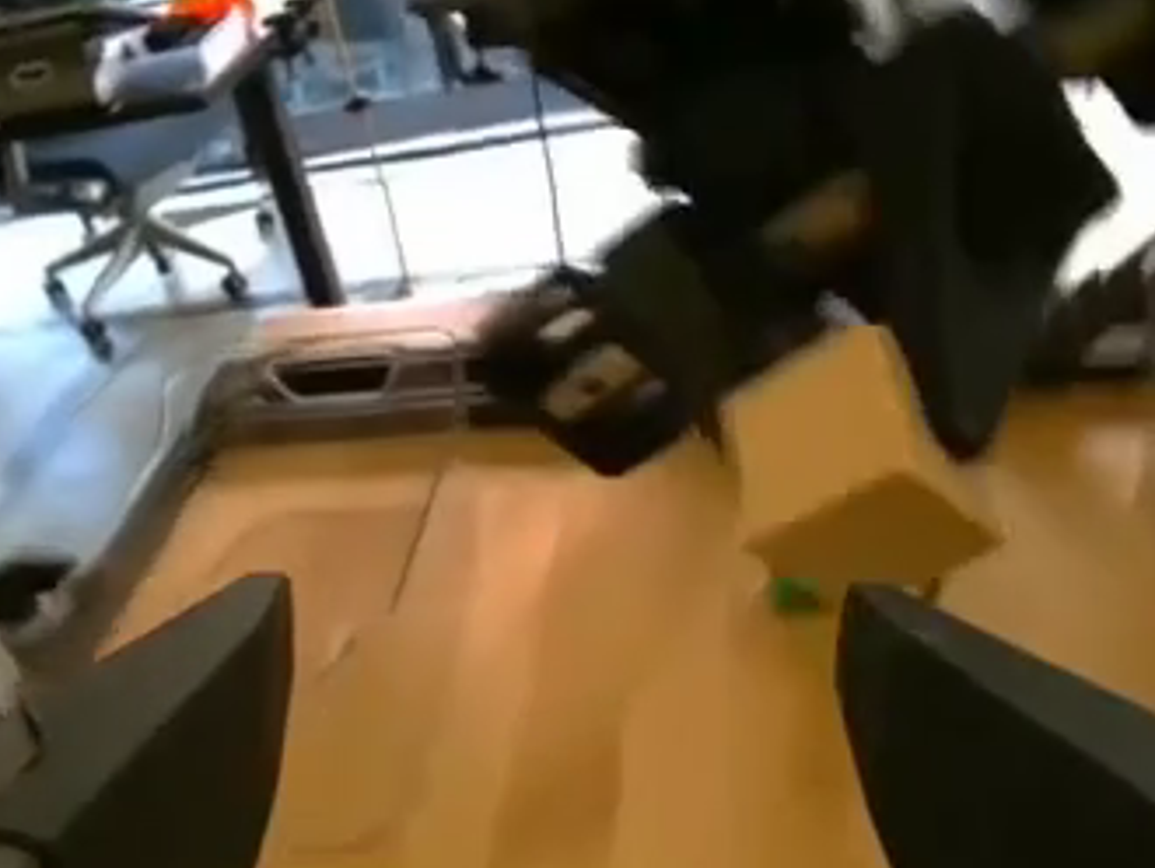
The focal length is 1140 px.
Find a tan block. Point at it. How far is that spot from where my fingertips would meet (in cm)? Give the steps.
Where the fingertips would meet: pixel (570, 632), depth ~ 11.0 cm
Tan block: pixel (862, 512), depth ~ 18.2 cm
Forward = object depth - fingertip depth = 18.2 - 11.0 = 7.2 cm
Right of the fingertips ~ 5.4 cm
Down from the fingertips ~ -0.6 cm
Total distance = sqrt(forward**2 + right**2 + down**2) = sqrt(7.2**2 + 5.4**2 + (-0.6)**2) = 9.0 cm
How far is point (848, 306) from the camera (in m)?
0.26
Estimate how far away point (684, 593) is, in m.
0.56
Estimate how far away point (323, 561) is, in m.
0.64
